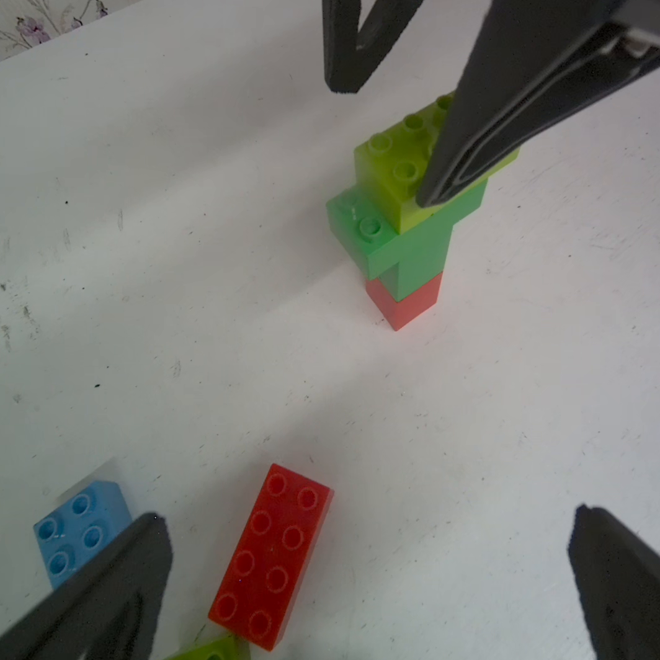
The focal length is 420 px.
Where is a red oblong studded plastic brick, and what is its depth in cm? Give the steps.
Location: (255, 597)
Edge pixels: (238, 543), (304, 571)
Apparent size = sqrt((304 - 238)^2 + (571 - 543)^2) = 72 px
Real size: about 3.2 cm
Distance = focal length * real size / apparent size = 420 * 3.2 / 72 = 18.7 cm
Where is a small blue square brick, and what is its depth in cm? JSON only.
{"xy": [90, 519], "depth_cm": 19.8}
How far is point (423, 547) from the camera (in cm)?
20.5
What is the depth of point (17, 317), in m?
0.265
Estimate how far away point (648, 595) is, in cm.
7.2
